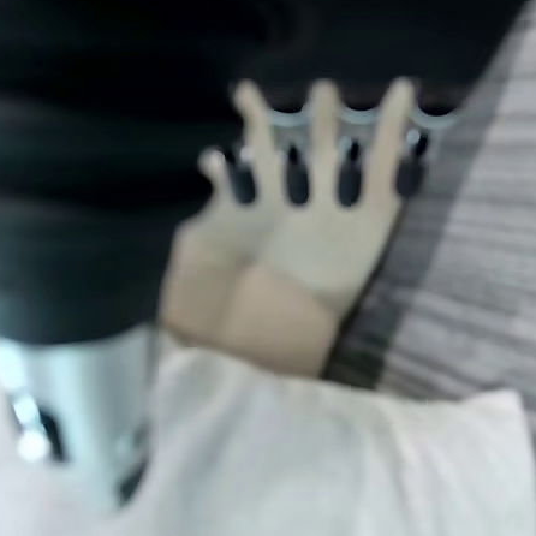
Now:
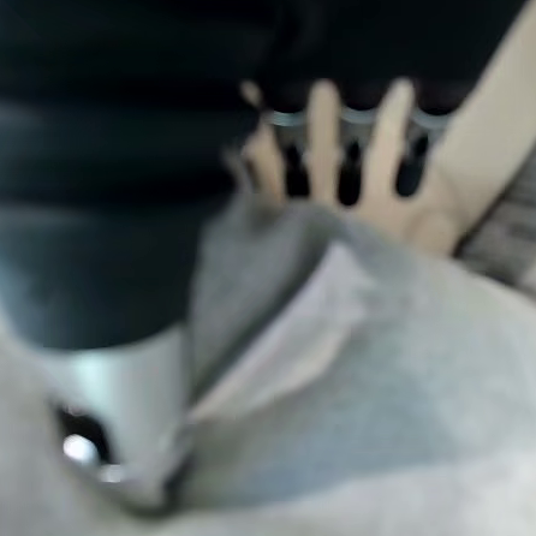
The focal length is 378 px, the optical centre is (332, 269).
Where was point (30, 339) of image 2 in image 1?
on the gripper
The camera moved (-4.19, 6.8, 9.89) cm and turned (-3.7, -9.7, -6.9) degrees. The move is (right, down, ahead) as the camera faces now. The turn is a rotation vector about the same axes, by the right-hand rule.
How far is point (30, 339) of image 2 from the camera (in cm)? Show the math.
Match in image 1: it moves with the camera, so can't triangulate
Estimated depth ≈ 7.0 cm
